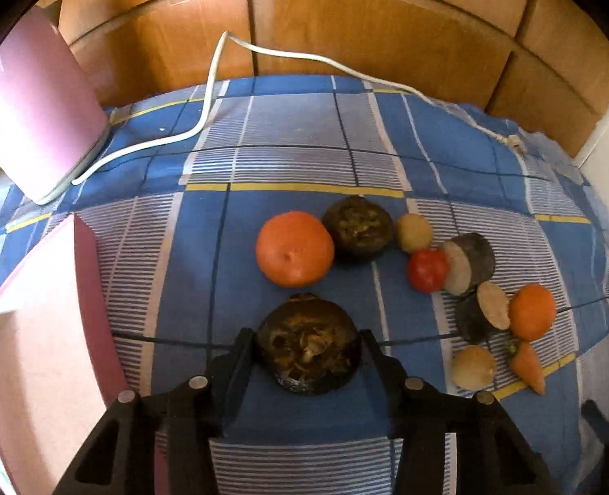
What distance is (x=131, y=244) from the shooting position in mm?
142

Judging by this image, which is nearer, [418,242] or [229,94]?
[418,242]

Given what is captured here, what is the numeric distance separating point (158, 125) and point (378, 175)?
232 millimetres

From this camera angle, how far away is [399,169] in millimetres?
192

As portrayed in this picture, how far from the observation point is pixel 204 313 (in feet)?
0.407

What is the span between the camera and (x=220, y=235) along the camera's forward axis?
0.489 ft

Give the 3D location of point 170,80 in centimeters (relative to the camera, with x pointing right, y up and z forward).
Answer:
(-19.3, 24.8, 26.6)

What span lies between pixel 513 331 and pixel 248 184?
0.211 metres

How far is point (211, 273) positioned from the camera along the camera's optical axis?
136 mm

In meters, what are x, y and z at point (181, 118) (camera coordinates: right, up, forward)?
(-0.130, 0.140, 0.219)

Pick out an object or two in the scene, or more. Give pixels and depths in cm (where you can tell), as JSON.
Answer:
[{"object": "smooth large orange", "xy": [295, 249], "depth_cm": 11.4}, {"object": "pink cardboard box", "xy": [34, 331]}, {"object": "white cable", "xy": [209, 86]}, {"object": "cloth before wooden panels", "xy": [382, 127], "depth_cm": 22.2}, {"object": "tapered orange carrot", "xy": [529, 367]}]

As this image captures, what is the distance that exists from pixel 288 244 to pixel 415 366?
9.4 centimetres

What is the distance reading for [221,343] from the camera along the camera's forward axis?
117mm

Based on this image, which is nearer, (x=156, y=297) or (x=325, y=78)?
(x=156, y=297)

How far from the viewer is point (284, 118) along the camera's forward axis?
21.9cm

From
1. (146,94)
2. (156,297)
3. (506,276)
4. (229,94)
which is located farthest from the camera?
(146,94)

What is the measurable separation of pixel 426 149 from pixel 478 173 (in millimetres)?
62

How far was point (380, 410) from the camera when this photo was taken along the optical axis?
6.5 centimetres
